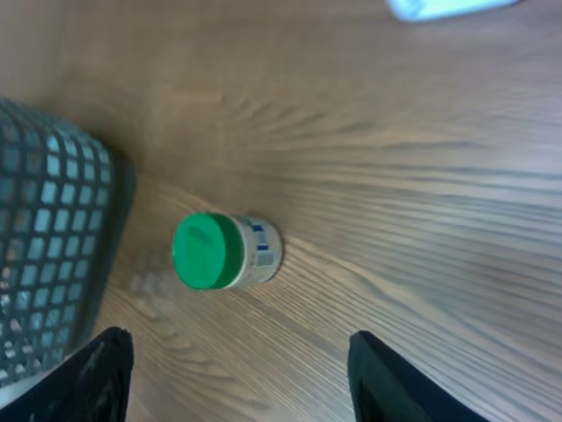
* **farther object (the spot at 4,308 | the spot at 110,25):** the spot at 110,25
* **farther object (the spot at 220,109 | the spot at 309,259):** the spot at 220,109
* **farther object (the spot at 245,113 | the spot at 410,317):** the spot at 245,113
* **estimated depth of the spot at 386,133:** 13 in
